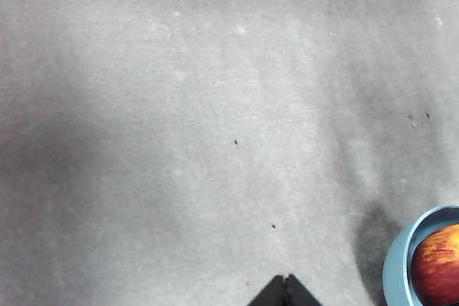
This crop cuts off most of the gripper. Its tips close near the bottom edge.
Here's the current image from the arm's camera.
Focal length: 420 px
* **the apple seen at 456,258 left-right relation to gripper:** Right.
* **axial distance tip to the apple seen at 456,258:** 15.8 cm.
